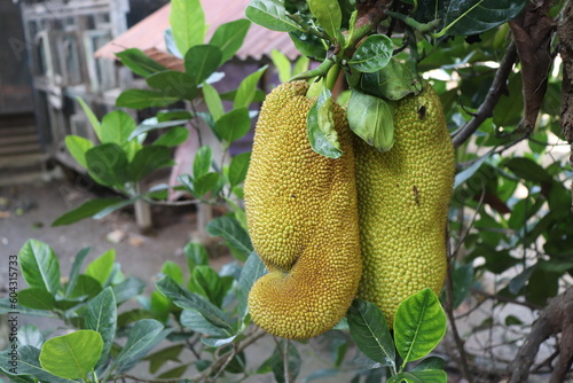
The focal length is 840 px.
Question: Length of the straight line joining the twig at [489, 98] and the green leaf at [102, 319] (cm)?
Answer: It comes to 74.4 centimetres.

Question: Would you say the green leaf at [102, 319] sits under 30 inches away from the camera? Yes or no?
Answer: no

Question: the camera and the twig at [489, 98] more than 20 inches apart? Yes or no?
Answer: yes

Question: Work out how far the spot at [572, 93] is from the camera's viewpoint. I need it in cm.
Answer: Roughly 120.2 centimetres.

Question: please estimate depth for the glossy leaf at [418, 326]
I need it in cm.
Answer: The depth is 114.2 centimetres.

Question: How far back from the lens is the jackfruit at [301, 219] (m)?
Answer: Roughly 1.129 metres from the viewpoint.

